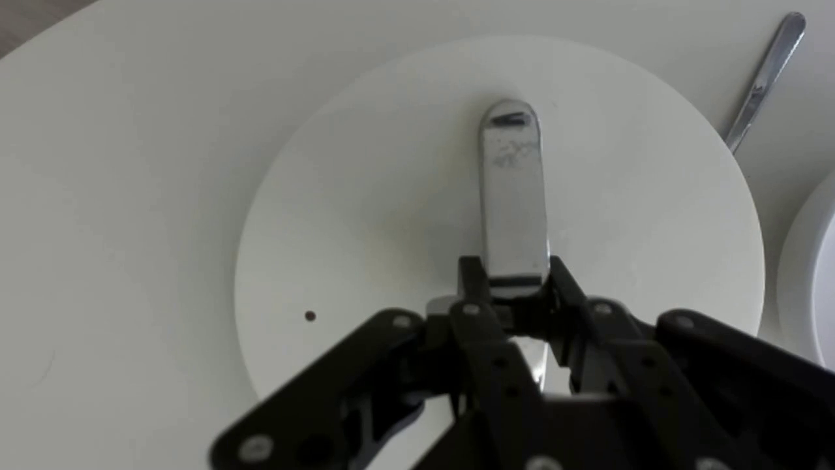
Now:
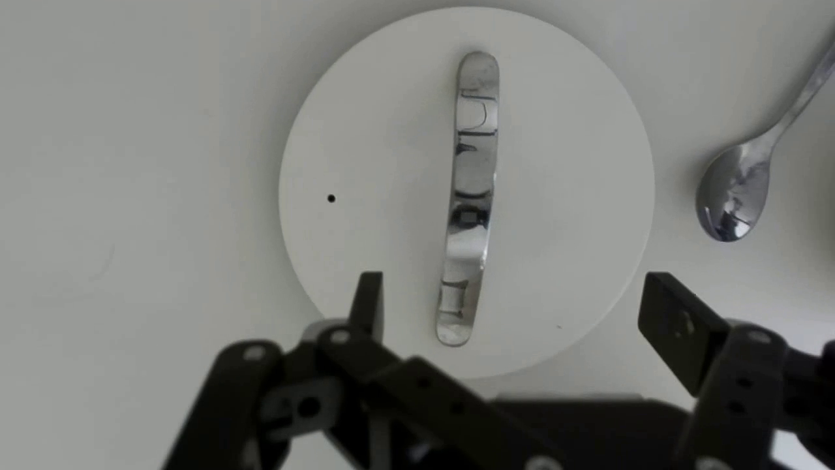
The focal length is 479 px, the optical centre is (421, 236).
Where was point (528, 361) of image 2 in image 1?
hidden
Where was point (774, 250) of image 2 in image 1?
hidden
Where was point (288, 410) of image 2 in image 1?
on the gripper
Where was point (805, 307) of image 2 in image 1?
hidden
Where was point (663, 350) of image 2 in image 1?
on the gripper
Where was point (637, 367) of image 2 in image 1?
hidden
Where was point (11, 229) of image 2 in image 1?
out of view
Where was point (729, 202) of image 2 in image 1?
hidden
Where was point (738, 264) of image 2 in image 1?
hidden
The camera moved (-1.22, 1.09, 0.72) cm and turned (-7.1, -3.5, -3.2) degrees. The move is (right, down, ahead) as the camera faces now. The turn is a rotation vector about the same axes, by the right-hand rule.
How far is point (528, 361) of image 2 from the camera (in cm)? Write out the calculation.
Match in image 1: hidden, so can't triangulate
Depth by eye ≈ 28.7 cm
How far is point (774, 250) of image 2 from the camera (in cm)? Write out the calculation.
Match in image 1: hidden, so can't triangulate
Depth by eye ≈ 27.3 cm
